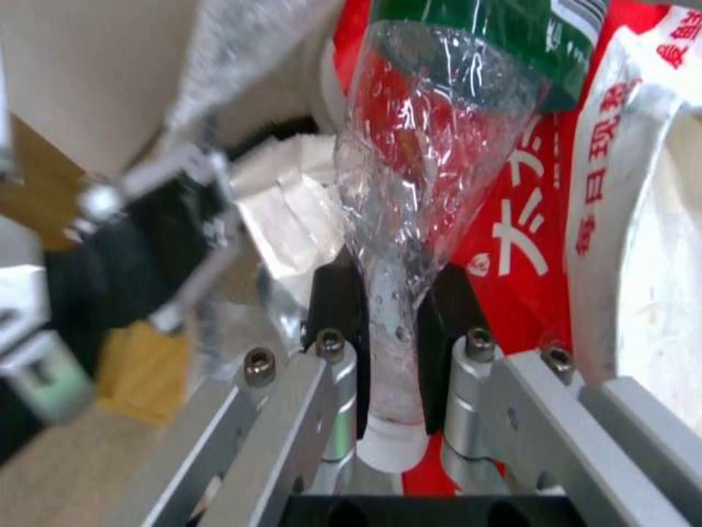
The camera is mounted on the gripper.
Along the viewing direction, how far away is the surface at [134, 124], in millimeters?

831 mm

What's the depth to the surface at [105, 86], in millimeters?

765 mm

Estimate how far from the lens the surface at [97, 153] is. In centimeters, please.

81.9 cm

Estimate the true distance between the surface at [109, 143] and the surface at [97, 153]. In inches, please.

1.2 in

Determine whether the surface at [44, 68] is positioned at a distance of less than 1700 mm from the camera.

yes

